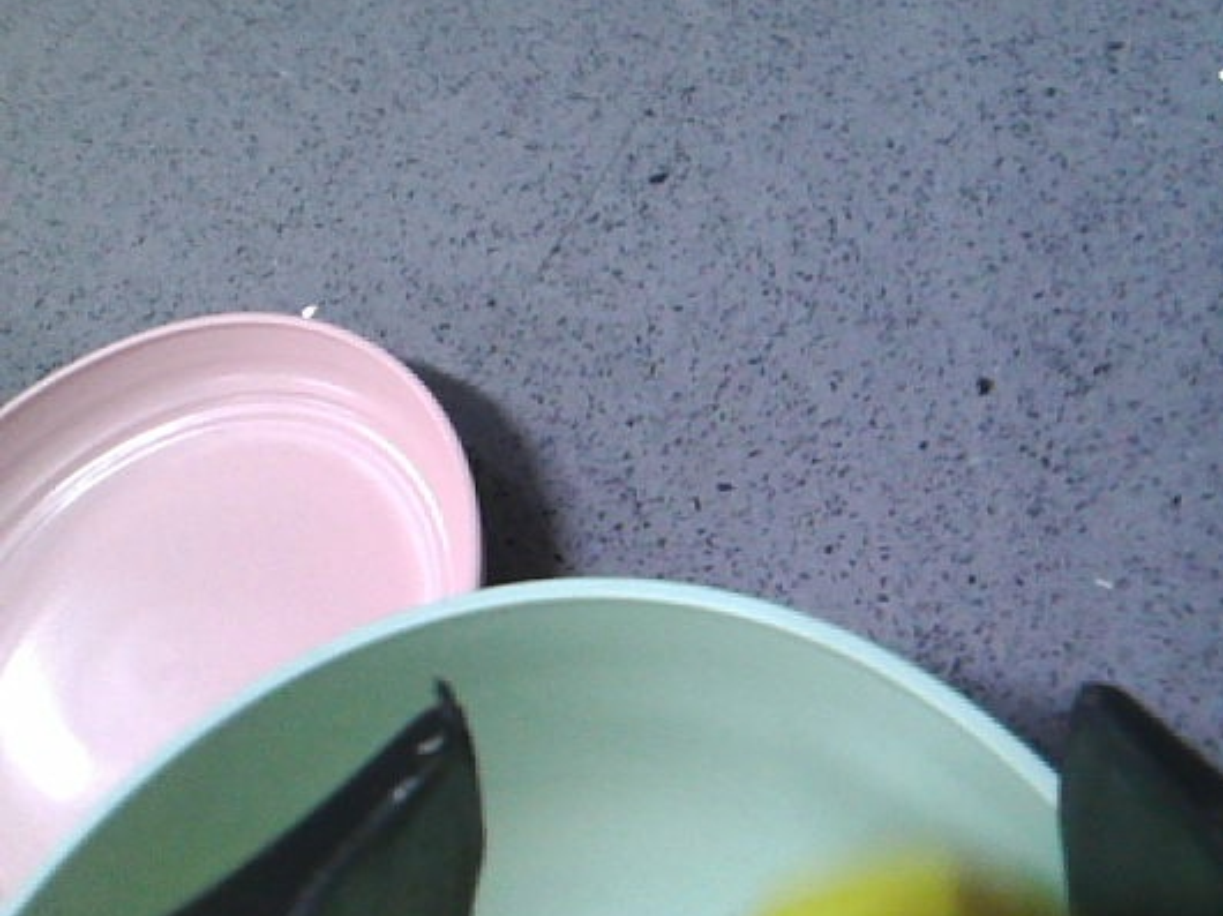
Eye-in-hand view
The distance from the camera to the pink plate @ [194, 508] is 32.2 centimeters.
